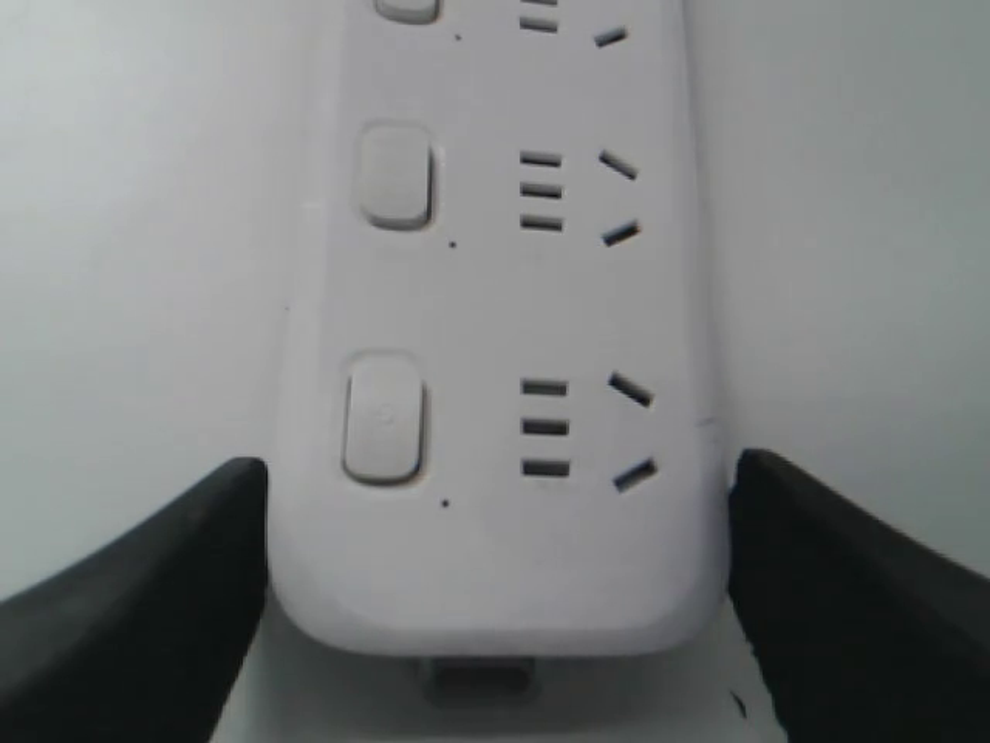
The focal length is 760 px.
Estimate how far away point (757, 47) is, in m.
0.189
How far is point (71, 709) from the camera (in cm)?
6.6
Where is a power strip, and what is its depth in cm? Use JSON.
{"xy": [497, 468], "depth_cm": 11.6}
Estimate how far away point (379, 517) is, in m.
0.111
